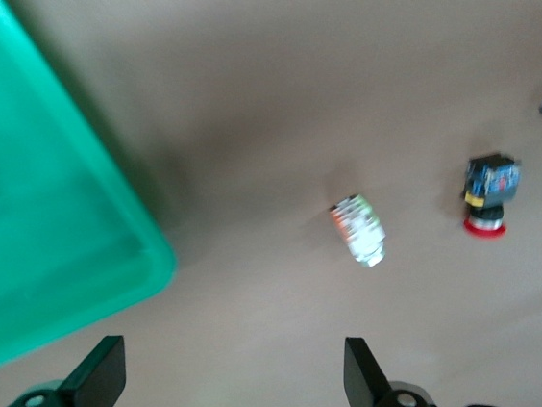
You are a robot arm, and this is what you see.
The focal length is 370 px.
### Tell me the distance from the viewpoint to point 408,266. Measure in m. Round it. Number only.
0.41

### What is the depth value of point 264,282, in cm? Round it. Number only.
37

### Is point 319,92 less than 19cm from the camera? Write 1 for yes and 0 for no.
0

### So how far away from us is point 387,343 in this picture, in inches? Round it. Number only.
18

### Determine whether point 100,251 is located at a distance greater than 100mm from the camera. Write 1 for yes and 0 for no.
1

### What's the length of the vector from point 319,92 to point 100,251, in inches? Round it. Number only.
9

